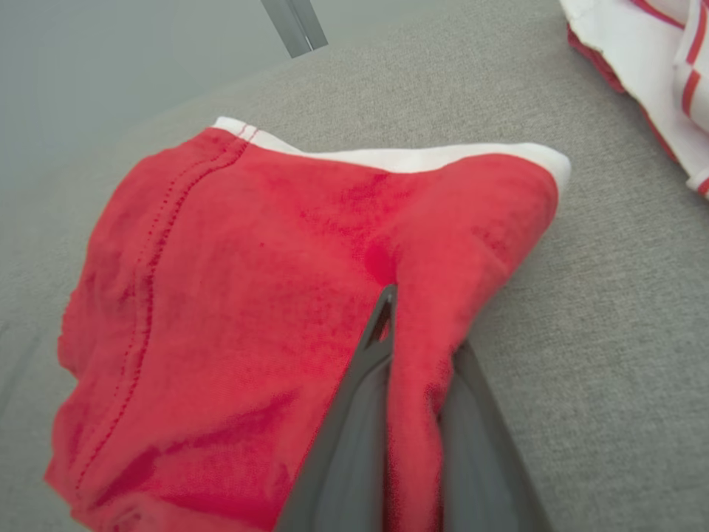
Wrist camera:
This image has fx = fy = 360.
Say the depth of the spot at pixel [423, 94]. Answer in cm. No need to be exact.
It's roughly 22 cm from the lens.
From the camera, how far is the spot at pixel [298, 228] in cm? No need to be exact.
It's 12 cm away.
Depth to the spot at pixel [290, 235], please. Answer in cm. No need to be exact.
Maybe 12 cm.
